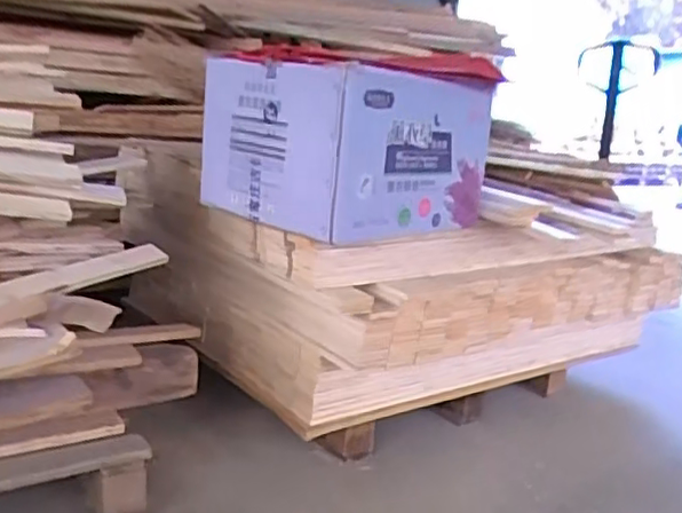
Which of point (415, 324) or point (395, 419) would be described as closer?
point (415, 324)

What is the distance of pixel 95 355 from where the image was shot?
4.156 ft

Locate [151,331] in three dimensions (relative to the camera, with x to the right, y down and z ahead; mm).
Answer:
(-380, 150, 1419)

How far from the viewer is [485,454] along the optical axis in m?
1.83

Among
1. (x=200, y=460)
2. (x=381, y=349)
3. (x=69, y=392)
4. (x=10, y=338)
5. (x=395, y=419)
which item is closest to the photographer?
(x=10, y=338)

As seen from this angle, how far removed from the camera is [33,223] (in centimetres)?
128.8

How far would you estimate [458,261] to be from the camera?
60.42 inches

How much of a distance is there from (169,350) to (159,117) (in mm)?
1161

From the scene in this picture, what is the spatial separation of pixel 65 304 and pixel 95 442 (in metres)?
0.32

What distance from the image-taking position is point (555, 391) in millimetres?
2087

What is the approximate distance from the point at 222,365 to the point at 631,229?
103.5 centimetres

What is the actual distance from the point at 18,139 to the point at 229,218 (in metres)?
0.43

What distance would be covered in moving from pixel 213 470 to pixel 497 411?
0.84 metres

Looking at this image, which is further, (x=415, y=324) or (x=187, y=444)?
(x=187, y=444)

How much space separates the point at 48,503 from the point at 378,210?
780mm

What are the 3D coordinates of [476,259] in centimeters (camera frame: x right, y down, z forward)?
(30.2, 0.6, 157.6)

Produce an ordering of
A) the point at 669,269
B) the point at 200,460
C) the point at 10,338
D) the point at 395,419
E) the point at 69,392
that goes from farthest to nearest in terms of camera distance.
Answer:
the point at 669,269 → the point at 395,419 → the point at 200,460 → the point at 69,392 → the point at 10,338

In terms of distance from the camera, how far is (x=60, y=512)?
4.162 feet

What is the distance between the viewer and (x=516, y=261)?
5.601 feet

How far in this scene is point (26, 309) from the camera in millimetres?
1094

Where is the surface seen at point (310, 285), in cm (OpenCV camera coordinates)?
(-5.6, 5.4, 130.2)

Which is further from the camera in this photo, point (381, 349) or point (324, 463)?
point (324, 463)

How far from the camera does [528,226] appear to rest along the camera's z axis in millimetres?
1544
